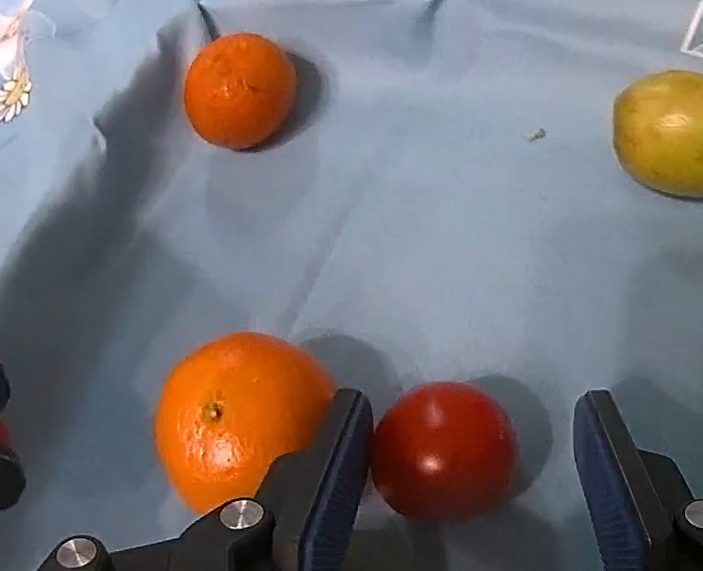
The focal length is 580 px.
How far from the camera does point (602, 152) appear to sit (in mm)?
161

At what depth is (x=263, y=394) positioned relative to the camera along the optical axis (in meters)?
0.118

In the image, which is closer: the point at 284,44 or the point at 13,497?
the point at 13,497

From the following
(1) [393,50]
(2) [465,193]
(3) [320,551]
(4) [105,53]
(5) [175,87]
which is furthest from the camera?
(4) [105,53]

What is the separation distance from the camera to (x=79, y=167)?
0.640ft

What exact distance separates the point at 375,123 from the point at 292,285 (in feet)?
0.214

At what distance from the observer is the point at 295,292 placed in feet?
0.571

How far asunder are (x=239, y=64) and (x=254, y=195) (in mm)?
46

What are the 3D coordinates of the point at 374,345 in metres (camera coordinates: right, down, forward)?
(0.006, 0.016, 0.157)

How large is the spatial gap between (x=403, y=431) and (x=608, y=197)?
0.301 ft

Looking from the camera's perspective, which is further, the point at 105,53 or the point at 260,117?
the point at 105,53

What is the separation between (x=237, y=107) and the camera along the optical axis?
0.191 meters

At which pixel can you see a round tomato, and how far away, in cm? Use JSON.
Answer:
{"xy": [444, 451], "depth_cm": 11.0}

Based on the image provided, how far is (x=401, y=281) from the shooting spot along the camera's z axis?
0.164 metres

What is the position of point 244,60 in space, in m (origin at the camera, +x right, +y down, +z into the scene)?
(-0.039, -0.076, 0.188)

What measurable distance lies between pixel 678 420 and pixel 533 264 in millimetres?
58

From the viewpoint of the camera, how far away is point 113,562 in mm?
78

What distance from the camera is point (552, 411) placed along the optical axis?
5.17 inches
